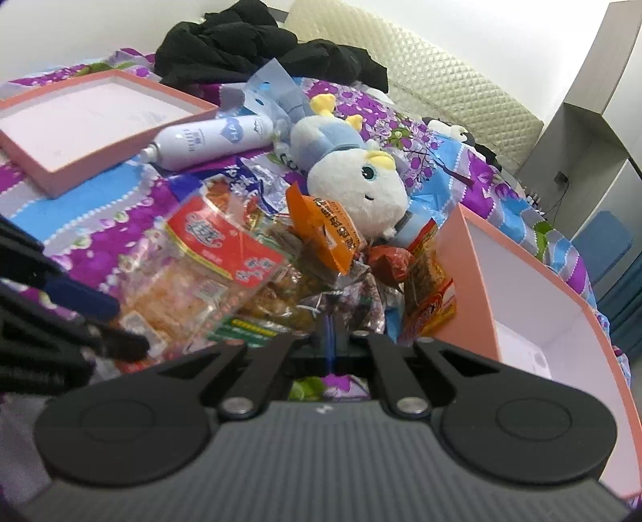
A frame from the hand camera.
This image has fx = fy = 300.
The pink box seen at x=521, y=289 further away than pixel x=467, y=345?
yes
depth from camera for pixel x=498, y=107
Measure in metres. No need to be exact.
1.52m
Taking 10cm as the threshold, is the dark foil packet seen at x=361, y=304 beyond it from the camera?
yes
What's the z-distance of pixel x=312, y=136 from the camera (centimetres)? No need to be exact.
39cm
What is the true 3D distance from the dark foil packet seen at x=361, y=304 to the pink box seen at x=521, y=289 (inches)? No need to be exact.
11in
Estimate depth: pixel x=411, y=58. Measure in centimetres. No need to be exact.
152cm
